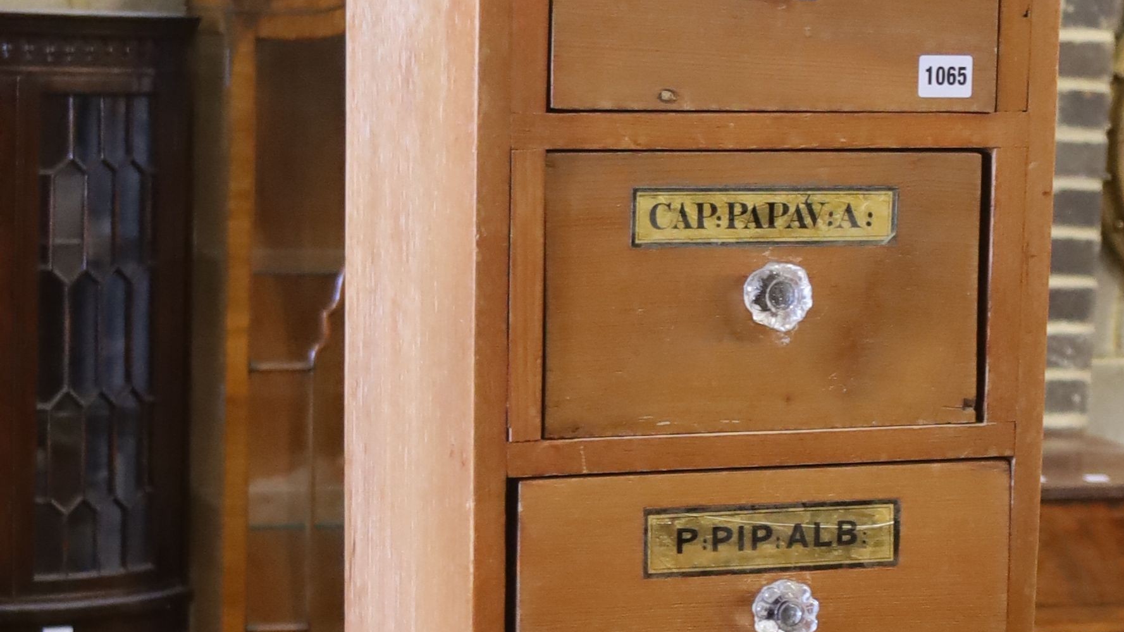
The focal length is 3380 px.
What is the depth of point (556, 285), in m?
1.839
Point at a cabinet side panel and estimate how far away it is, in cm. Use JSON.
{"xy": [417, 386], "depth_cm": 193.2}
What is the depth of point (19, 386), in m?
3.803
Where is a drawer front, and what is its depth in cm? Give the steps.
Location: (722, 563)
Edges: (520, 627), (1003, 583)
Apparent size = √((1003 − 520)² + (627 − 583)²) = 485 px
Physical size ≈ 27.3 cm
Depth = focal length × physical size ÷ apparent size = 3380 × 27.3 ÷ 485 = 190.3 cm
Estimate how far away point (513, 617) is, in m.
1.861
